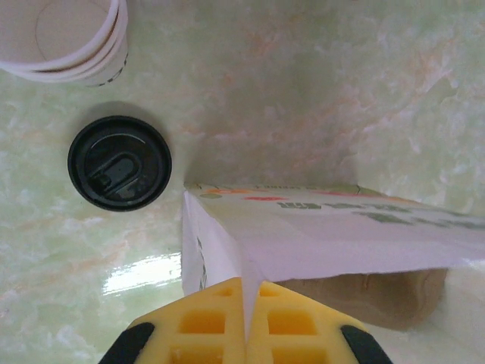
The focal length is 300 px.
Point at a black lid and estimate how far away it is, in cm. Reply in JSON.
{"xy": [120, 159], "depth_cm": 26.0}
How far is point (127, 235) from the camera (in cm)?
30.3
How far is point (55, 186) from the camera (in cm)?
28.0
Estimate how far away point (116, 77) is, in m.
0.274
